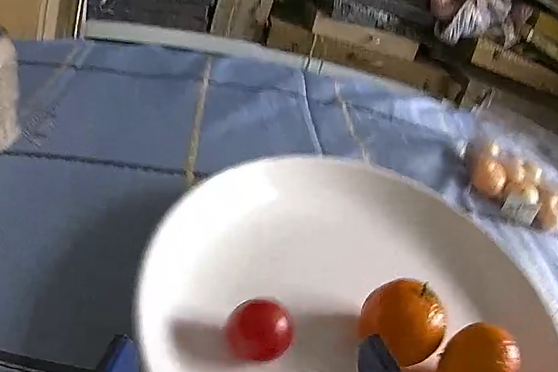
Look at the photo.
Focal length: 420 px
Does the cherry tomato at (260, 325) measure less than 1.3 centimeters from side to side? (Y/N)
N.
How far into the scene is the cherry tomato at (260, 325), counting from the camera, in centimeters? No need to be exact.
Approximately 18 centimeters.
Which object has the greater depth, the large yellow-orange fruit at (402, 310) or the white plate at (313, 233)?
The white plate.
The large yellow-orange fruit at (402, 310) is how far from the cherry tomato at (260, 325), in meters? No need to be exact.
Approximately 0.07 meters.
